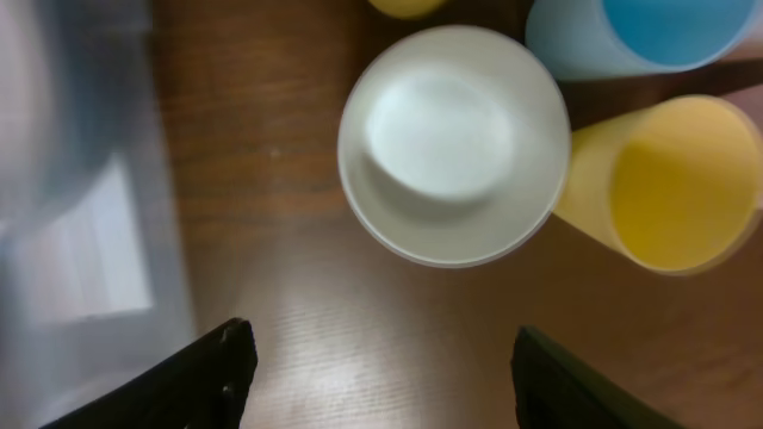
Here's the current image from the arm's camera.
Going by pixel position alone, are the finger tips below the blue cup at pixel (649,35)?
yes

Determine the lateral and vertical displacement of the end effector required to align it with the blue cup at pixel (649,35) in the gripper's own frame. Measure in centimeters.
right: 12.9cm; up: 7.3cm

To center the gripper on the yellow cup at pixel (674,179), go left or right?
right

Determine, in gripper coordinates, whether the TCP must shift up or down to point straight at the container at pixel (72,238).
down

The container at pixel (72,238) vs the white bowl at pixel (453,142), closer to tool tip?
the white bowl

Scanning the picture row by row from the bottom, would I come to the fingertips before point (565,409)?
no

